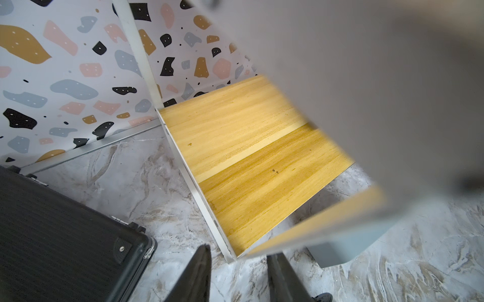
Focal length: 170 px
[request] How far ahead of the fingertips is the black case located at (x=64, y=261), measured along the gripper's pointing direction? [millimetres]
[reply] About 76 mm.
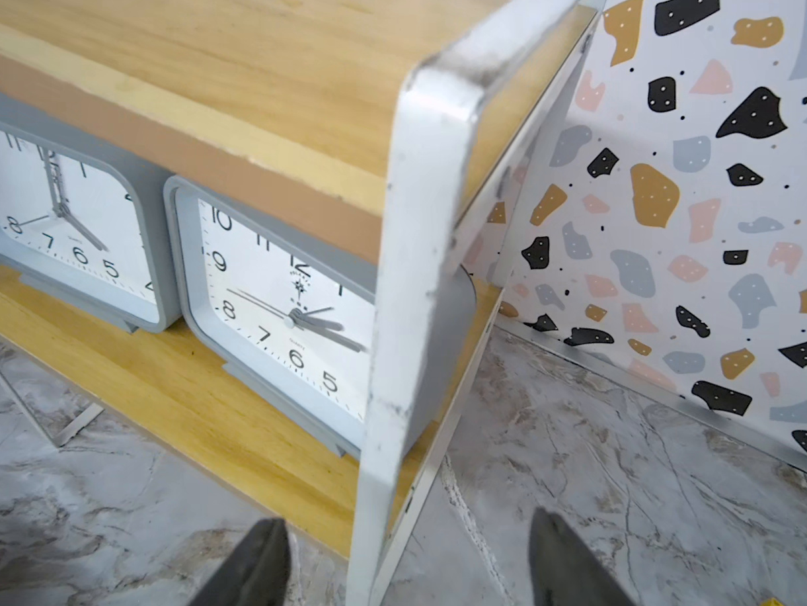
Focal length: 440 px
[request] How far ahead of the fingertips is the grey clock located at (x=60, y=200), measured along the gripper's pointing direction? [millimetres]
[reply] About 167 mm.
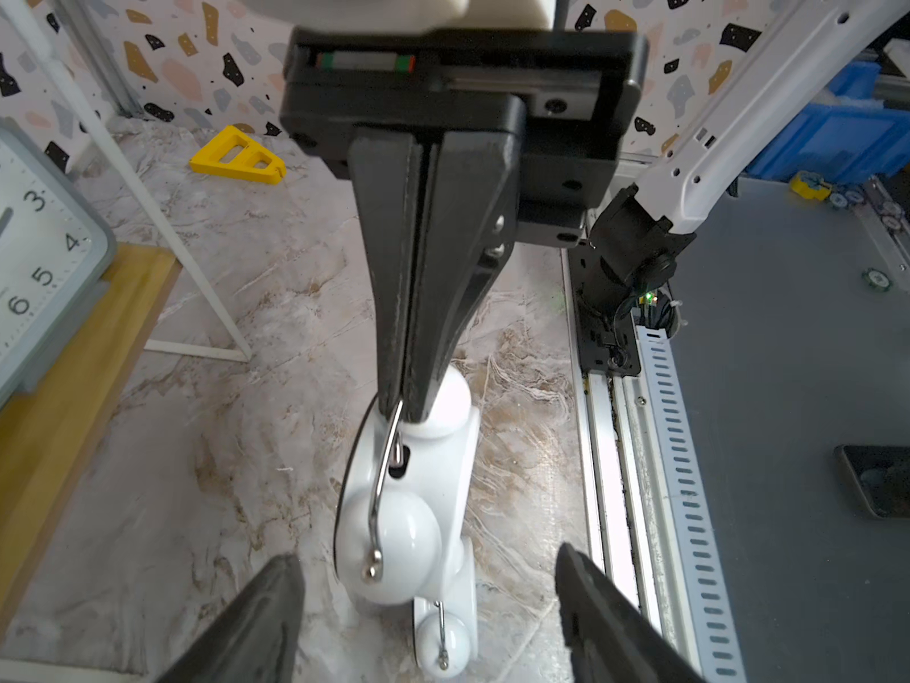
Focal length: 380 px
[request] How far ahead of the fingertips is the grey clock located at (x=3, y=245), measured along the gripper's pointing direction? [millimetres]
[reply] About 160 mm.
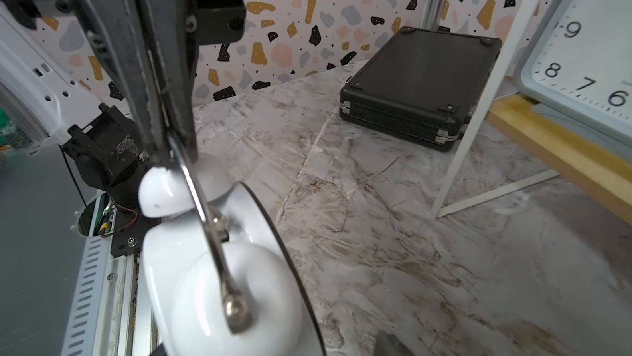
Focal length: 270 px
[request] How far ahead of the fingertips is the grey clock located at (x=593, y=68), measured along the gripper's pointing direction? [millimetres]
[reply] About 170 mm.
